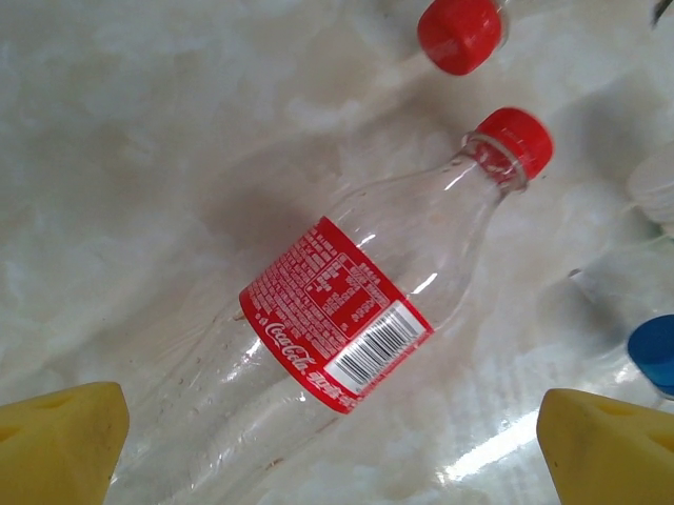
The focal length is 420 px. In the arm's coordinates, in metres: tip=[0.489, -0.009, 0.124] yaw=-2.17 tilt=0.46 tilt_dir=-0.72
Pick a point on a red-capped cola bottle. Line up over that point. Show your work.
Red-capped cola bottle: at (348, 327)
Spot straight below the gripper: (325, 360)
Gap right in the picture ≈ 0.007 m
Gap up in the picture ≈ 0.011 m
Picture right, in the arm's axes = (cos(yaw), sin(yaw)) = (cos(-2.17), sin(-2.17)) = (-0.564, -0.826)
Picture up, in the arm's axes = (-sin(yaw), cos(yaw)) = (0.826, -0.564)
Move = gap right × picture right + gap up × picture up = 0.007 × (-0.564, -0.826) + 0.011 × (0.826, -0.564) = (0.005, -0.012) m
New position = tip + move = (0.489, -0.009) + (0.005, -0.012) = (0.494, -0.021) m
Length of the move = √(0.005² + (-0.012)²) = 0.013 m
Lined up before moving (within 0.02 m)? 0.013 < 0.02, so yes
